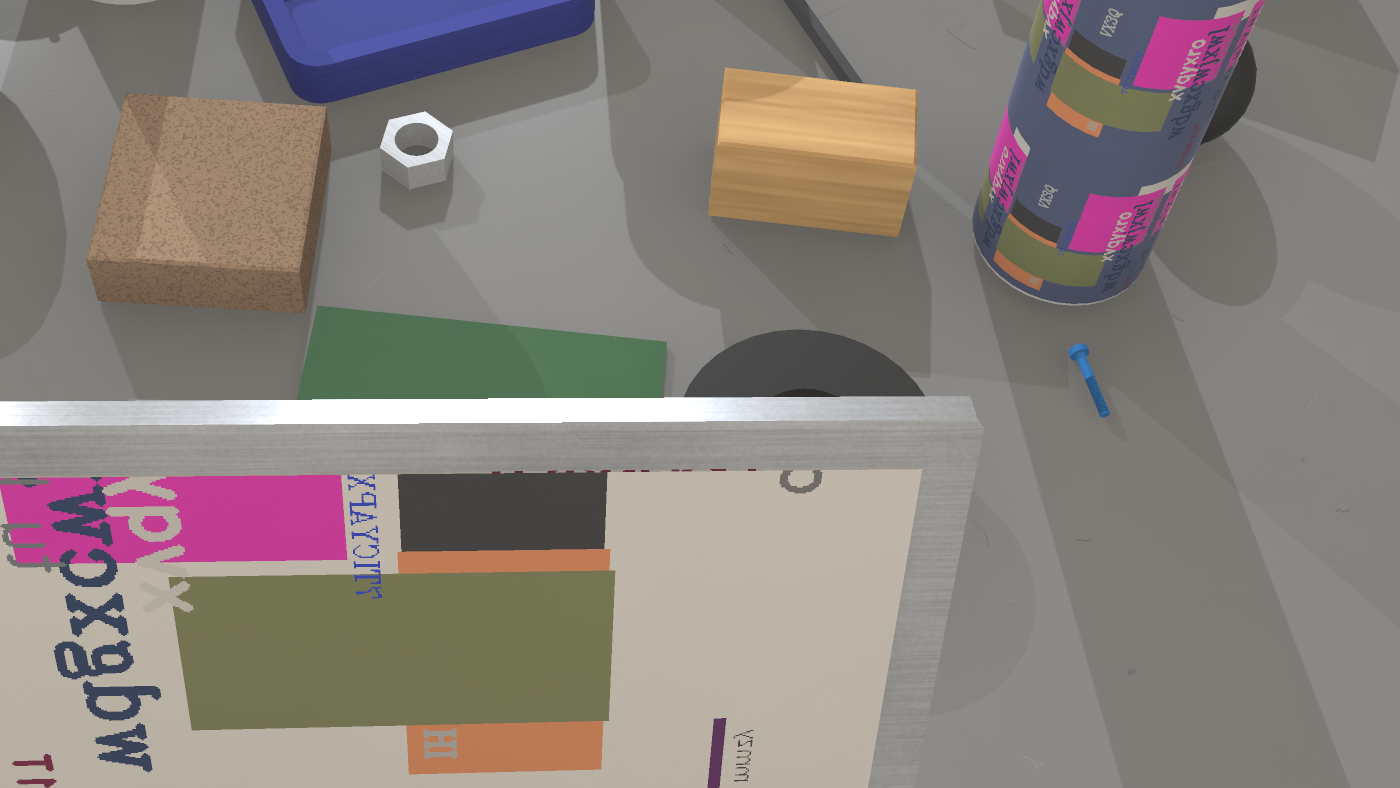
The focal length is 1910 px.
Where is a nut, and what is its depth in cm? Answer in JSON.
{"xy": [417, 135], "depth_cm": 57.1}
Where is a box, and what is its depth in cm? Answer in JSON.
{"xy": [211, 204], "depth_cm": 53.0}
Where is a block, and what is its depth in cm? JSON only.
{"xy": [814, 152], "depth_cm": 54.2}
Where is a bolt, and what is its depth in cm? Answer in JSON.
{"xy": [1089, 377], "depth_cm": 54.3}
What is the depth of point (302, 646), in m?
0.320
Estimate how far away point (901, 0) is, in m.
0.626
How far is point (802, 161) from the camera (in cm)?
54.5
